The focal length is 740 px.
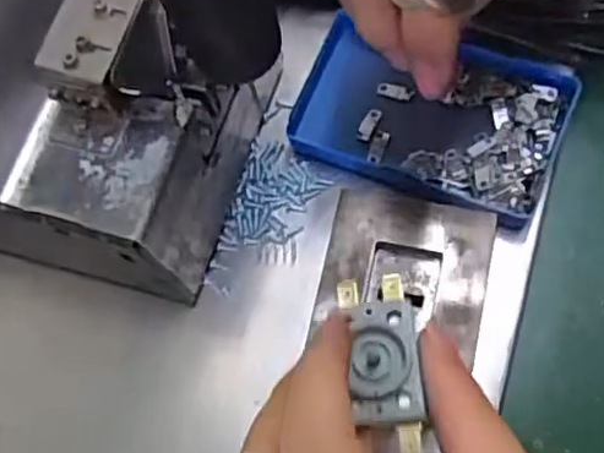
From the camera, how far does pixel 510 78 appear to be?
13.03 inches

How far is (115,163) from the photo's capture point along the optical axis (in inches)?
10.31

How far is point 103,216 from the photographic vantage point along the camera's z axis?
0.255 meters

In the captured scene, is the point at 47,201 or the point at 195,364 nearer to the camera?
the point at 47,201

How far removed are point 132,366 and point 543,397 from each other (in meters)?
0.181

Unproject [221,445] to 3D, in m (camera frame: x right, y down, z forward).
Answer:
(-0.034, 0.091, 0.304)

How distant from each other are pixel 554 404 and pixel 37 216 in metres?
0.222

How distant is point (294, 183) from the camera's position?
337mm

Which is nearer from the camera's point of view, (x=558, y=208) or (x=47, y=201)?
(x=47, y=201)

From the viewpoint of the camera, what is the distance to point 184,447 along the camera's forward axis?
310 millimetres

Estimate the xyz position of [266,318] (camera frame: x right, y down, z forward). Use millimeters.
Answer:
(-15, 40, 315)

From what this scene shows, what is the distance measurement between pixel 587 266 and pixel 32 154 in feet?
0.774

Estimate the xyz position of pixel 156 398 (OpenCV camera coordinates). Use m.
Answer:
(-0.064, 0.075, 0.322)

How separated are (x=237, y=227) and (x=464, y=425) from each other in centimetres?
15.4

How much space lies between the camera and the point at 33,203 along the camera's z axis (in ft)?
0.856

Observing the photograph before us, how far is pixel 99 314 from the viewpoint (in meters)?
0.335

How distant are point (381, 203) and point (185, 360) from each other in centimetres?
10.9

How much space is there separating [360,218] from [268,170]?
0.197 ft

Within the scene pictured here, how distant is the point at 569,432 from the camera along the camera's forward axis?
30.8cm

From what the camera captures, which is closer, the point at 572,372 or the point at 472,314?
the point at 472,314

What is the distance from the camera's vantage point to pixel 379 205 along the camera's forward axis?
303mm
